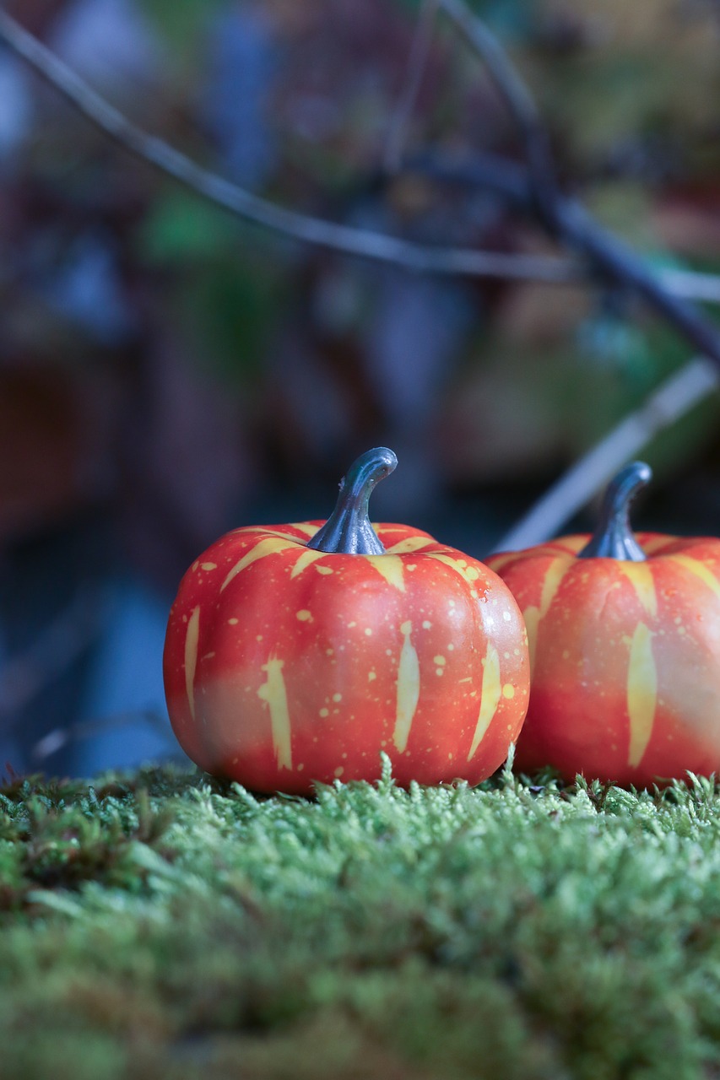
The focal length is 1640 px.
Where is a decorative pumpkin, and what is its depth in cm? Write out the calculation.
Position in the image: (345, 651)
Opposite edges: (166, 648), (527, 658)
Size in pixels = sqrt((527 - 166)^2 + (658 - 648)^2) = 361 px
Actual size ≈ 7.3 cm
Depth = focal length * actual size / size in pixels = 1640 * 7.3 / 361 = 33.2 cm
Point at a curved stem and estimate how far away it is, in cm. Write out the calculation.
Position in the image: (354, 508)
Opposite edges: (338, 551), (380, 446)
Size in pixels = sqrt((380 - 338)^2 + (551 - 446)^2) = 113 px
Actual size ≈ 2.4 cm
Depth = focal length * actual size / size in pixels = 1640 * 2.4 / 113 = 34.8 cm
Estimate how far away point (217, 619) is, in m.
0.34
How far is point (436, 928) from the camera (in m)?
0.25
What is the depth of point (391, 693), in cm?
32.8
